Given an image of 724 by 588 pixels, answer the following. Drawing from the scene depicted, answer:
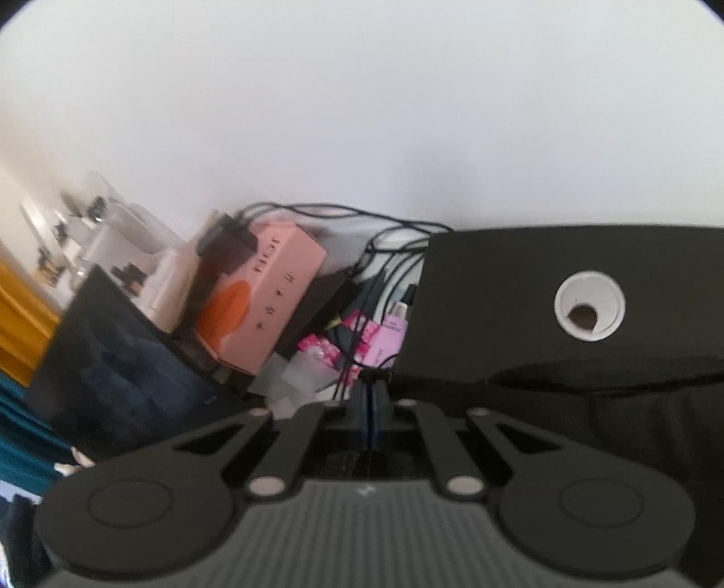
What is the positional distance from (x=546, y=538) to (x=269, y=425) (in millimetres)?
71

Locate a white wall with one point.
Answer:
(362, 113)

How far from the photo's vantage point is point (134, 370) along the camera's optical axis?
29.8 centimetres

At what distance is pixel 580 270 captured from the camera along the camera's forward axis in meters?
0.23

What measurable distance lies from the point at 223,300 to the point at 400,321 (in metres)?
0.22

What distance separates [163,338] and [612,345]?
400 mm

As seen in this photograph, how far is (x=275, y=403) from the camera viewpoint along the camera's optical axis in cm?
35.5

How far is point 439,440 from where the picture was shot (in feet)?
0.24

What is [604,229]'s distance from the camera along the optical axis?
0.23 metres

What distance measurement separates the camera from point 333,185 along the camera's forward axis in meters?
0.35

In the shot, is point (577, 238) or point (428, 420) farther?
point (577, 238)

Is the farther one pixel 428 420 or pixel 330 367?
pixel 330 367

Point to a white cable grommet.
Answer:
(590, 305)

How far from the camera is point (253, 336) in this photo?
14.41 inches

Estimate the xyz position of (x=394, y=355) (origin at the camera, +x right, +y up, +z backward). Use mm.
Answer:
(25, -44, -308)

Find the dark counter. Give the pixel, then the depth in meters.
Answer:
[497, 294], 0.262 meters

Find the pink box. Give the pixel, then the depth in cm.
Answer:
(271,294), 37.1 cm

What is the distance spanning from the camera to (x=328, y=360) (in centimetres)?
35.7

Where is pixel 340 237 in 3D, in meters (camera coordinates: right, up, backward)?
(-0.033, 0.087, -0.408)

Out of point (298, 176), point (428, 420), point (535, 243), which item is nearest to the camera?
point (428, 420)

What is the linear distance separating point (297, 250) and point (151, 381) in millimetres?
228
